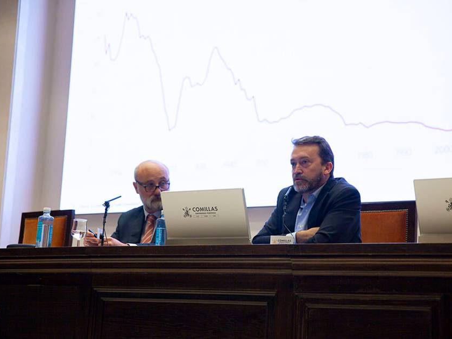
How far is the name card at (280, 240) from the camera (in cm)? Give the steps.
Opposite edges: (270, 240), (294, 239)
True size across the line of sight ≈ 8.7 cm
Apparent size = √((294 - 270)² + (240 - 239)²) = 24 px
Focal length ≈ 600 px
Distance = focal length · true size / apparent size = 600 · 8.7 / 24 = 217.5 cm
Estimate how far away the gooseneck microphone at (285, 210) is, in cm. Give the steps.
Opposite edges: (289, 186), (293, 243)
True size across the line of sight ≈ 25.8 cm
Apparent size = √((293 - 289)² + (243 - 186)²) = 57 px
Distance = focal length · true size / apparent size = 600 · 25.8 / 57 = 271.6 cm
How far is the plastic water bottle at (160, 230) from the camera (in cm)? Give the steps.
Opposite edges: (162, 210), (159, 245)
True size across the line of sight ≈ 16.6 cm
Apparent size = √((162 - 159)² + (245 - 210)²) = 35 px
Distance = focal length · true size / apparent size = 600 · 16.6 / 35 = 284.6 cm
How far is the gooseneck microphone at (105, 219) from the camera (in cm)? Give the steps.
Opposite edges: (120, 195), (101, 245)
True size across the line of sight ≈ 22.2 cm
Apparent size = √((120 - 101)² + (245 - 195)²) = 53 px
Distance = focal length · true size / apparent size = 600 · 22.2 / 53 = 251.3 cm
